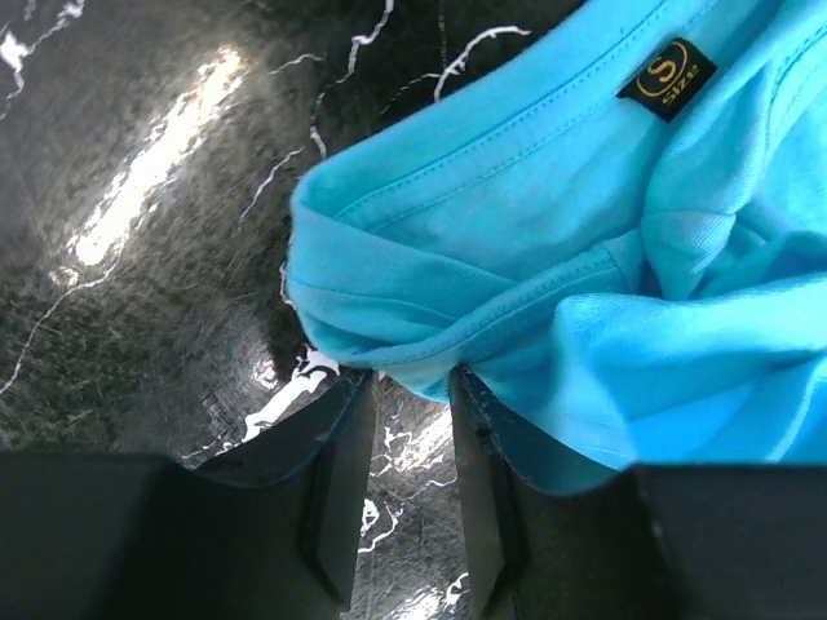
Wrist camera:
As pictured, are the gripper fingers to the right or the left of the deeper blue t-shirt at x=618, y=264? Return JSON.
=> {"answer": "left"}
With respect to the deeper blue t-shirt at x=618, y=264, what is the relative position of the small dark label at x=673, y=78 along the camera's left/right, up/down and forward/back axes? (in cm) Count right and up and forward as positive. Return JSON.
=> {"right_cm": 0.9, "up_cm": 4.5, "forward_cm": -1.3}
